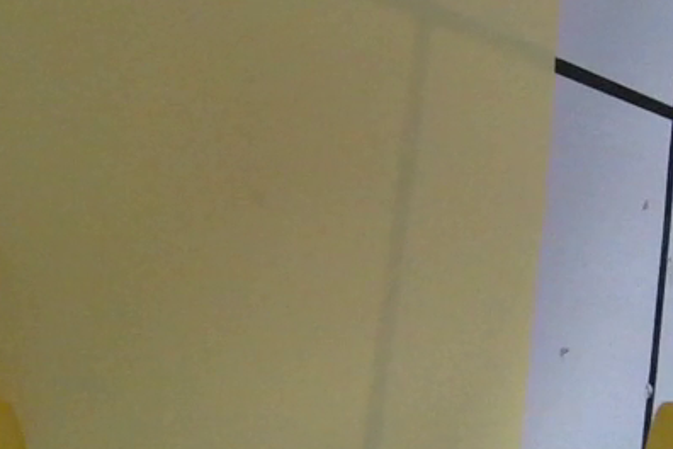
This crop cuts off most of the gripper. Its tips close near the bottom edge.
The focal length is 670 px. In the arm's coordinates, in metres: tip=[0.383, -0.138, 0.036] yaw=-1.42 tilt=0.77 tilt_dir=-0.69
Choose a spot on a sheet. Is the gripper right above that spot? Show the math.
Sheet: at (172, 203)
Going straight down, the gripper lands at: (239, 391)
Error right in the picture: about -0.012 m
Error up in the picture: about 0.032 m
Picture right, in the arm's axes = (cos(yaw), sin(yaw)) = (cos(-1.42), sin(-1.42)) = (0.150, -0.989)
Picture up, in the arm's axes = (-sin(yaw), cos(yaw)) = (0.989, 0.150)
Move = error right * picture right + error up * picture up = -0.012 * (0.150, -0.989) + 0.032 * (0.989, 0.150) = (0.030, 0.017) m
New position = tip + move = (0.383, -0.138) + (0.030, 0.017) = (0.413, -0.121) m
Distance to move = sqrt(0.030^2 + 0.017^2) = 0.034 m
Lined up (within 0.02 m)? 0.034 >= 0.02, so no
